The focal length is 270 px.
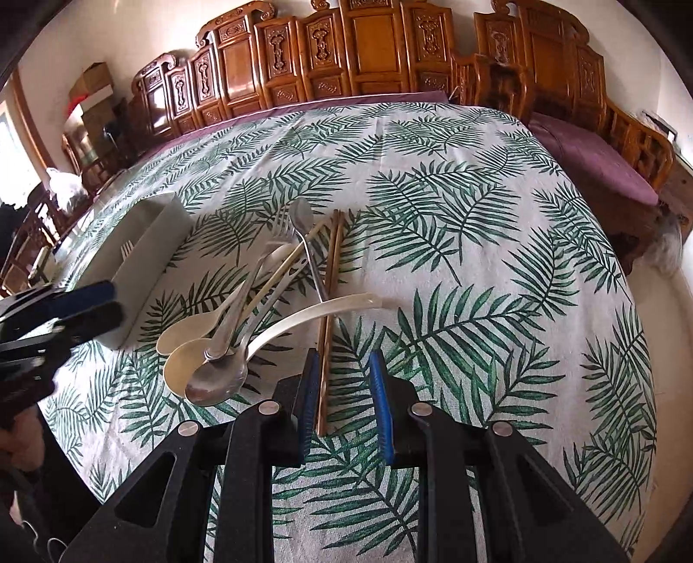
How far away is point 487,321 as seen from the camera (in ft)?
0.58

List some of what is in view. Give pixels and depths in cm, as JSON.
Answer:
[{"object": "metal fork", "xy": [282, 230], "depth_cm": 26.9}, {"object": "palm-leaf cloth", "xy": [455, 208], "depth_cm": 25.1}, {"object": "metal spoon", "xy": [217, 381], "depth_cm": 15.9}]

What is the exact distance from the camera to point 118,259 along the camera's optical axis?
283mm

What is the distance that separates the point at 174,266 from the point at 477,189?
0.37 m

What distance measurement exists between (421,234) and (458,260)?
0.04 meters

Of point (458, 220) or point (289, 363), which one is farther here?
point (458, 220)

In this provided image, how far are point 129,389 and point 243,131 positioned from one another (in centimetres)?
61.5

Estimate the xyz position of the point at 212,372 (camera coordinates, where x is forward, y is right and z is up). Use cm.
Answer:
(16.5, -9.2, -5.6)

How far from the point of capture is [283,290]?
0.22 m

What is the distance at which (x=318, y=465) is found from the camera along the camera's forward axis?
13.9 cm

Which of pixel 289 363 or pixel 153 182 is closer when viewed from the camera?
pixel 289 363

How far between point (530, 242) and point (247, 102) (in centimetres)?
145.1

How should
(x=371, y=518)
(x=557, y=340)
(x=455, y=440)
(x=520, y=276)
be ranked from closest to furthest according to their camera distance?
(x=455, y=440), (x=371, y=518), (x=557, y=340), (x=520, y=276)

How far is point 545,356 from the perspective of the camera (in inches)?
5.94

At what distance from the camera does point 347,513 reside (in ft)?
0.39

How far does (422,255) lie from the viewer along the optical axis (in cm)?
22.1

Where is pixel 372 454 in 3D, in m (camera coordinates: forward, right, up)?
(0.139, 0.017, -0.097)

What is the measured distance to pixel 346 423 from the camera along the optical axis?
15.3cm
